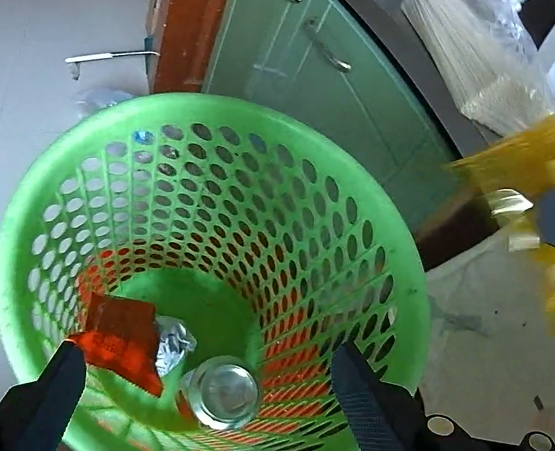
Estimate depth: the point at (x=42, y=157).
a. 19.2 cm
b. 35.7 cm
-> a.
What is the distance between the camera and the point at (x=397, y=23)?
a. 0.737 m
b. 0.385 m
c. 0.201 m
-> b.
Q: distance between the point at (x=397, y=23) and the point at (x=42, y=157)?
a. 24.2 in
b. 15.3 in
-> b.
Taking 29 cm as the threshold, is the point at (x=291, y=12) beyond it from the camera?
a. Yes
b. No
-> a.
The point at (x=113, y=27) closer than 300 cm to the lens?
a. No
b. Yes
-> b.
